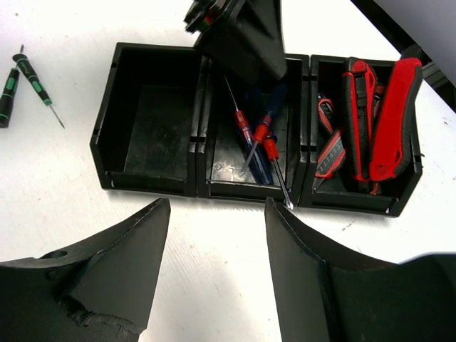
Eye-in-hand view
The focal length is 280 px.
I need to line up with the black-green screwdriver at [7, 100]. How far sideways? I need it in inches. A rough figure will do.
Left: 13 in.
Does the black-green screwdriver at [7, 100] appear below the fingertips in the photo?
No.
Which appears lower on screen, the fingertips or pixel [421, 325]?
Pixel [421, 325].
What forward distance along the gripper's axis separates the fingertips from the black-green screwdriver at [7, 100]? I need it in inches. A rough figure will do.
10 in.
